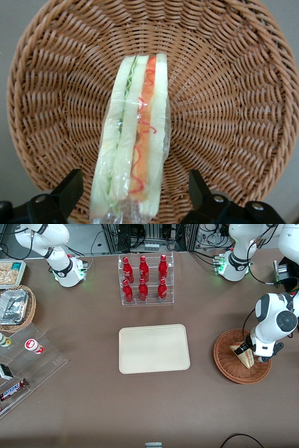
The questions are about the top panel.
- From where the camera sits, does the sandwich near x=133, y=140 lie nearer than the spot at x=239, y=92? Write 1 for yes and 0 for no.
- 1
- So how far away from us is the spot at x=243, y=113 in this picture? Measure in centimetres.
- 21.5 centimetres.
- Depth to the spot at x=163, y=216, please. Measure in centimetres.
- 22.8 centimetres.
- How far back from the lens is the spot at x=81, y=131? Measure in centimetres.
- 23.0 centimetres.
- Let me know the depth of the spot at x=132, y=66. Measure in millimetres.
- 179 millimetres.
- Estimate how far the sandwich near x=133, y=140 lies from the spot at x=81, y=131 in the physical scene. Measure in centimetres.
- 11.8 centimetres.
